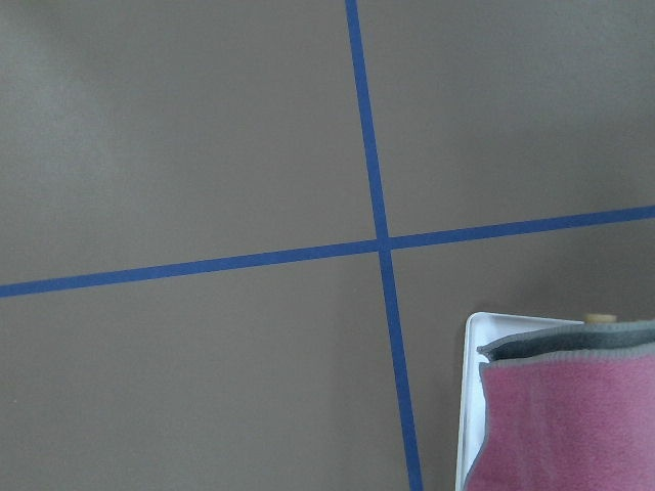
Is point (7, 232) nearer than 210mm to the camera or not? Yes or no? No.
What's the camera's distance to point (144, 108)? 410mm.
Measure how much further back point (573, 19) is relative to point (620, 359). 181mm.
Depth reading at point (478, 421)? 364mm.
Tell me the distance between point (620, 359) and point (478, 421). 157mm.
